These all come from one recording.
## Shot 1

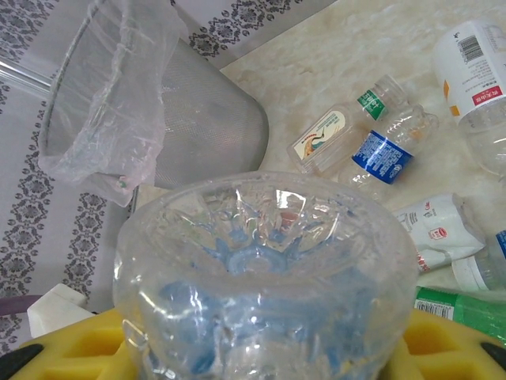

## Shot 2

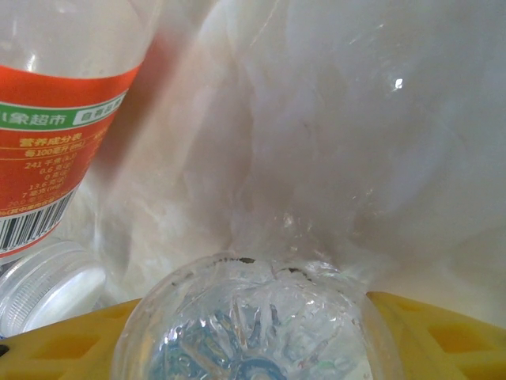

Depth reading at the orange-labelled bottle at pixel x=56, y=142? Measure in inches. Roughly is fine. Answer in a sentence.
Seen from the camera, the orange-labelled bottle at pixel x=56, y=142 lies at a depth of 3in.
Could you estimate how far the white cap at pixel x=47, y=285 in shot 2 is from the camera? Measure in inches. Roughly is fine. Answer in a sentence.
The white cap at pixel x=47, y=285 in shot 2 is at a depth of 4in.
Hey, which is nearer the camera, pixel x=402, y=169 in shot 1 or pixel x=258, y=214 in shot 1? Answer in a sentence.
Comparing how far pixel x=402, y=169 in shot 1 and pixel x=258, y=214 in shot 1 are from the camera, the nearer is pixel x=258, y=214 in shot 1.
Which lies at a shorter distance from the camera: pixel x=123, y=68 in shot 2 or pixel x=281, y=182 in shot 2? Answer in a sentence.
Comparing how far pixel x=123, y=68 in shot 2 and pixel x=281, y=182 in shot 2 are from the camera, the nearer is pixel x=123, y=68 in shot 2.
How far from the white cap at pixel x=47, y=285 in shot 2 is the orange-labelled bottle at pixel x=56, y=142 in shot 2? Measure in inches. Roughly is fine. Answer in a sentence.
The 3D distance between the orange-labelled bottle at pixel x=56, y=142 in shot 2 and the white cap at pixel x=47, y=285 in shot 2 comes to 3in.
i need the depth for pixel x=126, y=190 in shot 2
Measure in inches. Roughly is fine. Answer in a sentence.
Measured from the camera, pixel x=126, y=190 in shot 2 is 5in away.
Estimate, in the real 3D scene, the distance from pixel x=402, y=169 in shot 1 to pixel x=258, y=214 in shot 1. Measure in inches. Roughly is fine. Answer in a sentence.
The segment joining pixel x=402, y=169 in shot 1 and pixel x=258, y=214 in shot 1 has a length of 12in.
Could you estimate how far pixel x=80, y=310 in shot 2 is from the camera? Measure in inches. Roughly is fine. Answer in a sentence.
The distance between the lens and pixel x=80, y=310 in shot 2 is 5in.
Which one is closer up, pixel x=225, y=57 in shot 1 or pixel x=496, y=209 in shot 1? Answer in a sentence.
Weighing pixel x=225, y=57 in shot 1 against pixel x=496, y=209 in shot 1 for camera distance, the nearer is pixel x=496, y=209 in shot 1.
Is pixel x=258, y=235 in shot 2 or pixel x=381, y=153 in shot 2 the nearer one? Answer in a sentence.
Of pixel x=258, y=235 in shot 2 and pixel x=381, y=153 in shot 2, the lower depth value goes to pixel x=381, y=153 in shot 2.
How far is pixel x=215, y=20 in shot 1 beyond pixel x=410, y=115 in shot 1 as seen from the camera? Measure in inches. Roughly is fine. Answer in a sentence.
The depth of pixel x=215, y=20 in shot 1 exceeds that of pixel x=410, y=115 in shot 1 by 10in.
